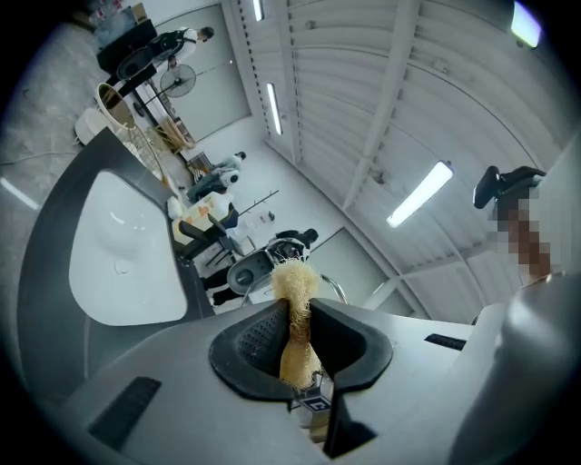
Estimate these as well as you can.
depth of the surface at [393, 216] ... 5.7ft
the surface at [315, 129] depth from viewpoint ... 7.9ft
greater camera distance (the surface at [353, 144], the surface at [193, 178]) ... the surface at [193, 178]
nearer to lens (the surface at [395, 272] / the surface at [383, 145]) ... the surface at [383, 145]
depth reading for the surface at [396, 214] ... 5.5ft
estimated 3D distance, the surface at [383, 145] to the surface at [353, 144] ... 1.8ft
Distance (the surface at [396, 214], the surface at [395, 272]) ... 5.6ft
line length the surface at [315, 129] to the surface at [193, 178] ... 11.1ft
